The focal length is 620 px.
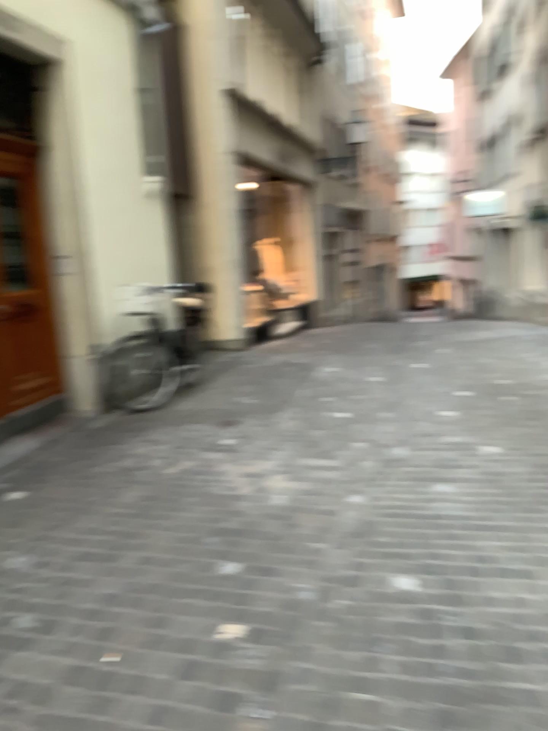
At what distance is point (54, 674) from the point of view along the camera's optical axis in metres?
2.09

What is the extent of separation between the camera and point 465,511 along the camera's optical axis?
3158 millimetres

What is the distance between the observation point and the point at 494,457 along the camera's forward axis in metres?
3.91

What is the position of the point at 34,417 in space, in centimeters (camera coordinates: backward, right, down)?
(-498, -195, 43)

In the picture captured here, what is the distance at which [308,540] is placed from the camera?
2.97 metres

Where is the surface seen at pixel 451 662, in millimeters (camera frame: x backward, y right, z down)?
(-2064, 589, 1002)

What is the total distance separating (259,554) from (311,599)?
43 centimetres

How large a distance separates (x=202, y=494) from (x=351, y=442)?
4.21 feet

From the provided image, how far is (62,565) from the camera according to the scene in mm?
2795

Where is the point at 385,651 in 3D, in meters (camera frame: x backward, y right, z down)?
(-2.14, 0.38, 1.00)

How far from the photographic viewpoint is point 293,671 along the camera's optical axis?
6.80 ft

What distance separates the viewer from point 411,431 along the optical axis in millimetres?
4559

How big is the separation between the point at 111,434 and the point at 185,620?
103 inches

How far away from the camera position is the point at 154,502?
3.45 meters

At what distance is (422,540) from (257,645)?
3.40 ft

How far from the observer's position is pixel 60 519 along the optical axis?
3.27 meters

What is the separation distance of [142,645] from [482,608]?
1272 mm
